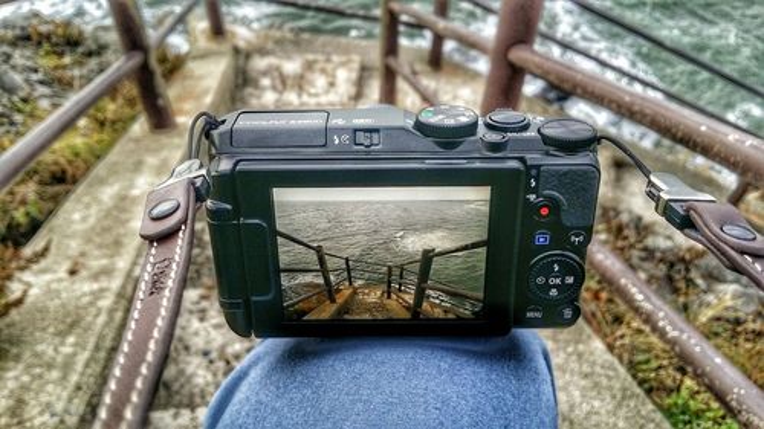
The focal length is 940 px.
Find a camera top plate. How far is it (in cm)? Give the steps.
Position in the image: (391, 133)
Edge pixels: (211, 133), (593, 133)
Size in the image = 593 - 211 = 382 px
Real size ≈ 10.8 cm
Distance from the camera = focal length · real size / size in the image = 940 · 10.8 / 382 = 26.6 cm
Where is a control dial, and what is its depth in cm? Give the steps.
Position in the image: (446, 122)
Edge pixels: (414, 122), (477, 122)
Size in the image = 477 - 414 = 63 px
Real size ≈ 1.8 cm
Distance from the camera = focal length · real size / size in the image = 940 · 1.8 / 63 = 26.9 cm
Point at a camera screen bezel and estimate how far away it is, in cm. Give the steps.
Position in the image: (362, 177)
Edge pixels: (243, 238), (518, 238)
Size in the image = 518 - 243 = 275 px
Real size ≈ 7.9 cm
Distance from the camera = focal length · real size / size in the image = 940 · 7.9 / 275 = 27.0 cm
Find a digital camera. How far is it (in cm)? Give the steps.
Position in the image: (399, 222)
Edge pixels: (210, 222), (592, 219)
Size in the image = √((592 - 210)² + (222 - 219)²) = 382 px
Real size ≈ 11.0 cm
Distance from the camera = focal length · real size / size in the image = 940 · 11.0 / 382 = 27.1 cm
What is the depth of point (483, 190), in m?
0.265
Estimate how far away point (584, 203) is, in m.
0.272
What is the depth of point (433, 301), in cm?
28.1
